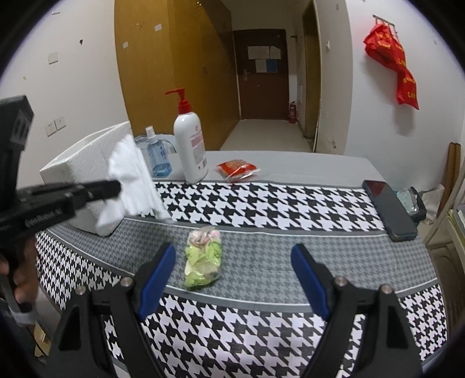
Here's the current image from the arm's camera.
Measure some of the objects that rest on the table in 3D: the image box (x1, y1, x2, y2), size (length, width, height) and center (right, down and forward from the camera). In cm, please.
- green snack packet: [185, 227, 222, 288]; [7.6, 4.4, 3.1]; [-3.4, 8.6, 20.4] cm

